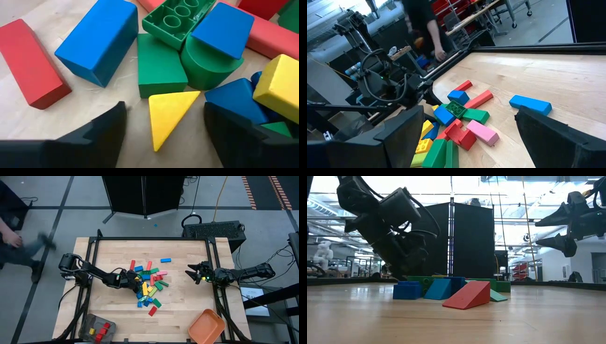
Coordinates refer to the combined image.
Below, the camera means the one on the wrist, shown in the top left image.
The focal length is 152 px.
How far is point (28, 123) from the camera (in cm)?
10.4
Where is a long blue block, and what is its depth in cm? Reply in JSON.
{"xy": [98, 39], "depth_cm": 9.5}
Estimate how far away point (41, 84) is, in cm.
9.9
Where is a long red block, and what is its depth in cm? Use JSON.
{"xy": [33, 63], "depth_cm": 10.4}
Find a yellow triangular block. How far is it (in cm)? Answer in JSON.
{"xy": [169, 113], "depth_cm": 8.5}
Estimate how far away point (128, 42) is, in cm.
11.8
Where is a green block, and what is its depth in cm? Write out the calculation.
Pixel: (159, 65)
Edges: (137, 67), (179, 59)
Size in the image = √((179 - 137)² + (67 - 59)²) = 43 px
Actual size ≈ 2.9 cm
Depth = focal length × actual size / size in the image = 152 × 2.9 / 43 = 10.3 cm
